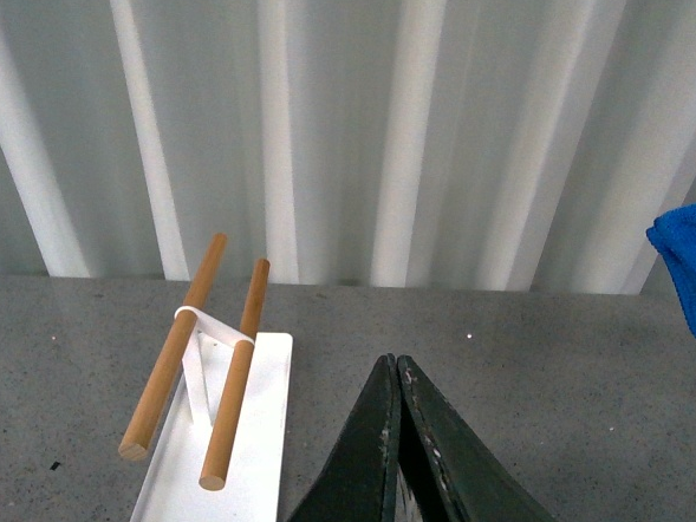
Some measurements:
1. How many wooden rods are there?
There are two wooden rods.
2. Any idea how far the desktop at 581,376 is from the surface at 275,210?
403mm.
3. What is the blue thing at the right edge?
A piece of blue cloth, perhaps a towel.
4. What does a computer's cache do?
It keeps recently or often used data close by so it can be reached faster.
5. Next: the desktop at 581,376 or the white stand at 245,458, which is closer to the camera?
The white stand.
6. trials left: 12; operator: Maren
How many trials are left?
There are 12 trials left.
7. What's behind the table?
A pale grey curtain with vertical folds hangs behind it.
